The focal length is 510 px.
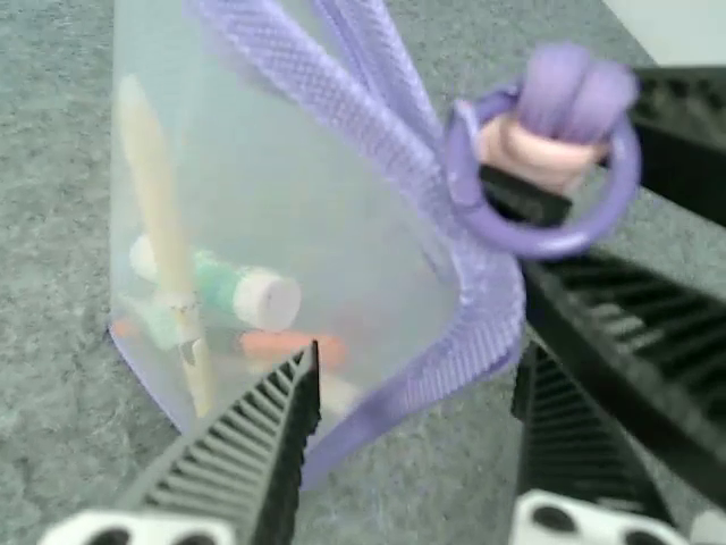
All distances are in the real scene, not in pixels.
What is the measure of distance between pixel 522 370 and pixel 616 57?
55.2cm

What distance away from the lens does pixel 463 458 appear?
284mm

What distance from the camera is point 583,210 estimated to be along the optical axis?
418mm

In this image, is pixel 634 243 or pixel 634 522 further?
pixel 634 243

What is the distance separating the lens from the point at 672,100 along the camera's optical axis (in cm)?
9.7

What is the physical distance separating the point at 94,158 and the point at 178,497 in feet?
0.870

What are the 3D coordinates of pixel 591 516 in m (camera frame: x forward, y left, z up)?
(0.072, -0.032, -0.034)

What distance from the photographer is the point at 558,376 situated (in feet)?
0.364

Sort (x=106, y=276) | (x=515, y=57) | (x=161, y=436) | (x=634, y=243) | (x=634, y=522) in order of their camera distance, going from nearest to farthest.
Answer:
(x=634, y=522)
(x=161, y=436)
(x=106, y=276)
(x=634, y=243)
(x=515, y=57)

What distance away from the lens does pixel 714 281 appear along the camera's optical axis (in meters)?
0.440

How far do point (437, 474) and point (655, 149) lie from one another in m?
0.221

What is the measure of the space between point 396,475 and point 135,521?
21.2 cm

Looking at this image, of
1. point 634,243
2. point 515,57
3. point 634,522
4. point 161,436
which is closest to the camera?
point 634,522

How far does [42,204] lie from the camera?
0.270m

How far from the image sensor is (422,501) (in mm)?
265

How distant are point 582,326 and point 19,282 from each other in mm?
261

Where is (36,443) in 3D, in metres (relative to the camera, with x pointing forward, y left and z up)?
(0.220, 0.139, -0.073)

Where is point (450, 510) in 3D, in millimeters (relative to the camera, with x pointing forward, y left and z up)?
(267, -46, -123)

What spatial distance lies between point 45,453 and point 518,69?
18.43 inches

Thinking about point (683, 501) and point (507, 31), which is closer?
point (683, 501)

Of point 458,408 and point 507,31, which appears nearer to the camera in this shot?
point 458,408

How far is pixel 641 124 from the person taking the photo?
0.097 metres

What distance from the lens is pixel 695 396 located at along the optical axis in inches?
2.93
